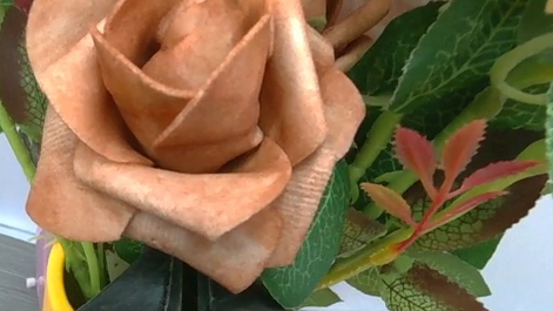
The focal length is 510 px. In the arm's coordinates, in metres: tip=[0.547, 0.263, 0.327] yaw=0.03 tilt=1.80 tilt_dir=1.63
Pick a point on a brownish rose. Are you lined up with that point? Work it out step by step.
Brownish rose: pixel (204, 116)
Spot straight below the gripper: (192, 234)
Offset right in the picture ≈ -0.003 m
Offset up in the picture ≈ -0.042 m, ignoring height (the point only appears above the landing spot because of the viewpoint)
Picture right, in the arm's axes = (cos(yaw), sin(yaw)) = (cos(0.03), sin(0.03)) = (1.000, 0.030)
Picture up, in the arm's axes = (-sin(yaw), cos(yaw)) = (-0.030, 1.000)
Move = offset right × picture right + offset up × picture up = -0.003 × (1.000, 0.030) + (-0.042) × (-0.030, 1.000) = (-0.002, -0.042) m
Target = tip + move = (0.547, 0.263) + (-0.002, -0.042) = (0.545, 0.221) m
Distance to move = √((-0.002)² + (-0.042)²) = 0.042 m
Lined up (within 0.02 m)? 0.042 ≥ 0.02, so no
